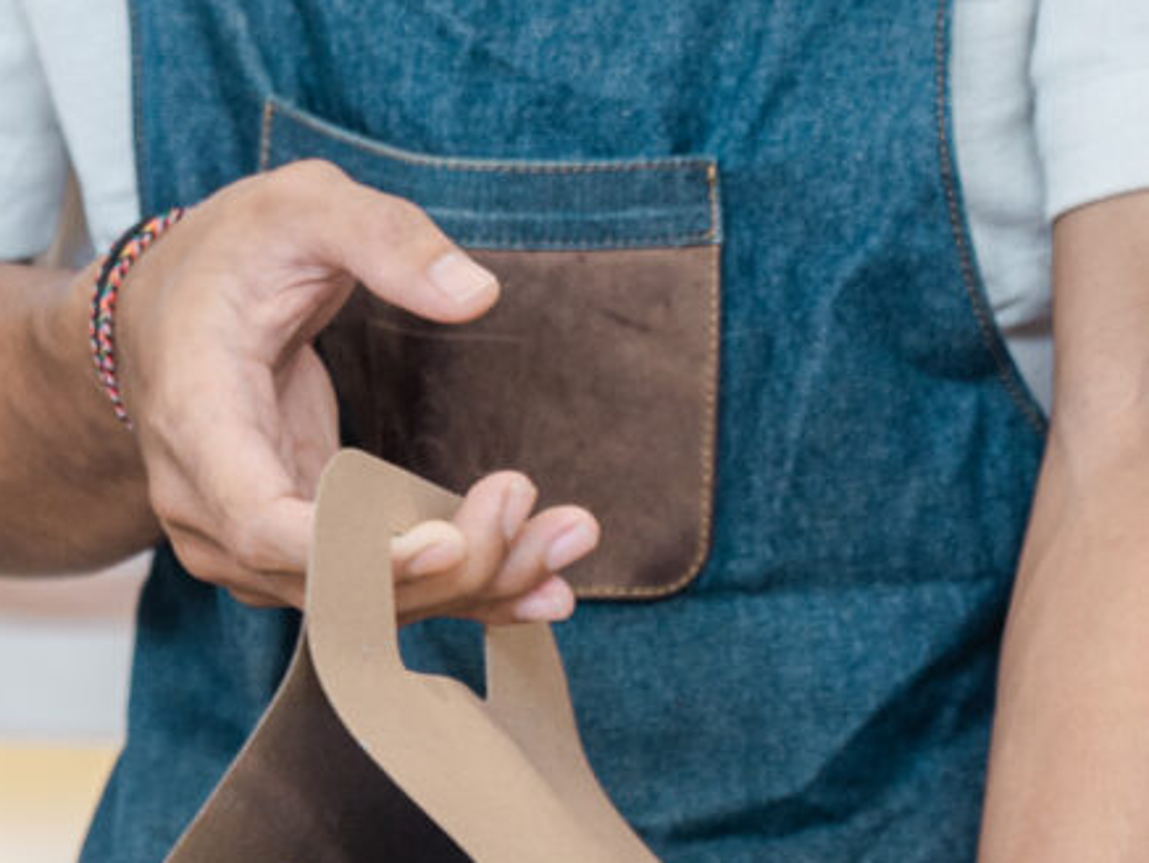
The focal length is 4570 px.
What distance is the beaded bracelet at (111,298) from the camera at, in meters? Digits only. 1.377
